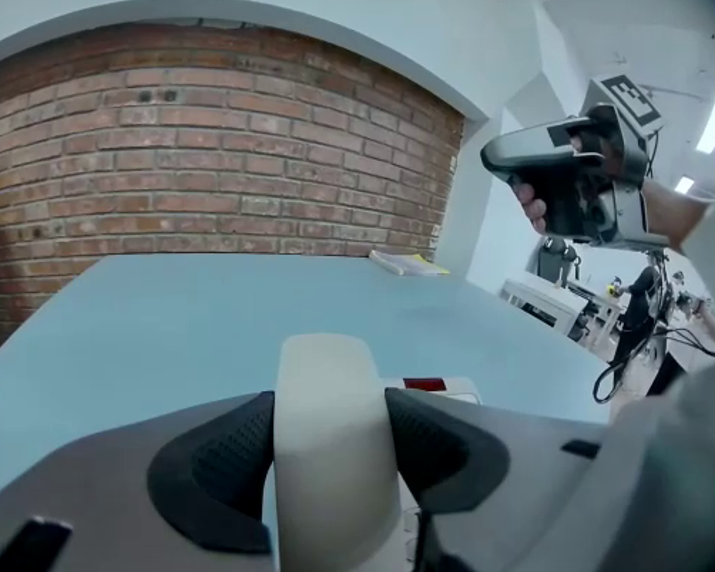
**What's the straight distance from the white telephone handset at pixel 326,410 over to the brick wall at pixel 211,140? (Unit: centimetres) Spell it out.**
sixty-six centimetres

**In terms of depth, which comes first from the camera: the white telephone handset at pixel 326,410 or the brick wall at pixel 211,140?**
the white telephone handset

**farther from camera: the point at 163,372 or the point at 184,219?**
the point at 184,219

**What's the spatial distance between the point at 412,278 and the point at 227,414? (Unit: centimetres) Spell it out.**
sixty-seven centimetres

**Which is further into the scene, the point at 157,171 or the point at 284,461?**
the point at 157,171

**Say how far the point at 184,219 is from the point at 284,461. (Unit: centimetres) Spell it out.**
sixty-five centimetres

